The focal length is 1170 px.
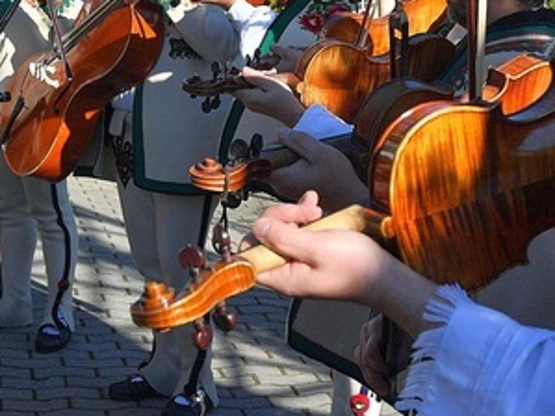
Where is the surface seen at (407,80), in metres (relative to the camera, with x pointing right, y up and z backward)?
(0.25, 0.25, -2.26)

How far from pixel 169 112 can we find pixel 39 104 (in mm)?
576

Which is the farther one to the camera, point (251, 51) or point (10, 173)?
point (10, 173)

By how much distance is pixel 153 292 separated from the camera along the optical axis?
1.49m

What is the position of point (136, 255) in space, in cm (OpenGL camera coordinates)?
(-65, -21, -546)

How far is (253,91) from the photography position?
140 inches

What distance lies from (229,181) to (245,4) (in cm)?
258

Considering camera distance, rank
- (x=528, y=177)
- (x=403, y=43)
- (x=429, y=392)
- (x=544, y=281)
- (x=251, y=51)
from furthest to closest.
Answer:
(x=251, y=51)
(x=403, y=43)
(x=544, y=281)
(x=528, y=177)
(x=429, y=392)

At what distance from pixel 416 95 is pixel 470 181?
553 mm

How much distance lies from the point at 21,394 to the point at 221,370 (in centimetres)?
97

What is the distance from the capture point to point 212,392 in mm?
5317

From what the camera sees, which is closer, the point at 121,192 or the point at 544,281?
the point at 544,281

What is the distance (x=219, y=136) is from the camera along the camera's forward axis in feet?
16.5

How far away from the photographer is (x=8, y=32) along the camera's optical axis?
5966 mm

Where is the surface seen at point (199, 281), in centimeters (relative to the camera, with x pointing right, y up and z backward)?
(-10, -9, -147)

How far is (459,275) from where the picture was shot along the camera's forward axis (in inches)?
64.0

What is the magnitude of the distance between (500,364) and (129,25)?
3.57 meters

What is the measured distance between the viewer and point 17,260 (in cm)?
640

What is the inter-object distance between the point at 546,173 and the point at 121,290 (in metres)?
5.78

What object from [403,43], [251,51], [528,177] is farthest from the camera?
[251,51]

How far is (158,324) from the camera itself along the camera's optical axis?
145 cm

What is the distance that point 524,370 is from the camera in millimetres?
1304
